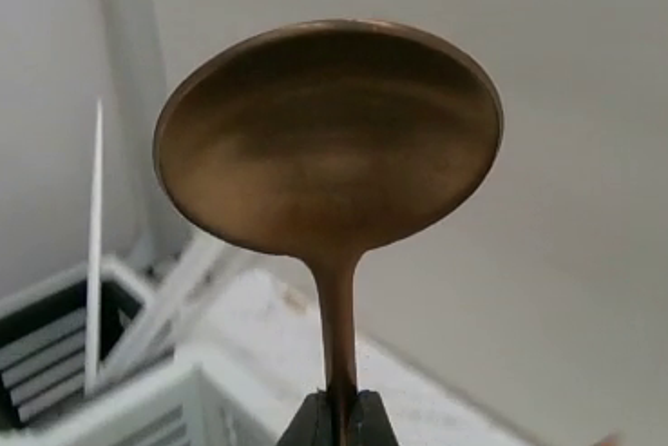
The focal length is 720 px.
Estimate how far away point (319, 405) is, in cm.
13.5
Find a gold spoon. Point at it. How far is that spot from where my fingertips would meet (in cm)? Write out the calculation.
Where the fingertips would meet: pixel (347, 409), depth ≈ 14.9 cm
Gold spoon: pixel (323, 140), depth ≈ 11.2 cm
Forward = object depth − fingertip depth = 11.2 − 14.9 = -3.7 cm
Right of the fingertips ≈ -0.3 cm
Down from the fingertips ≈ -4.7 cm
Total distance = √(forward² + right² + down²) = √((-3.7)² + (-0.3)² + (-4.7)²) = 6.0 cm
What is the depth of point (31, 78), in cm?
54.3
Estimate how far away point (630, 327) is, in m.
0.363
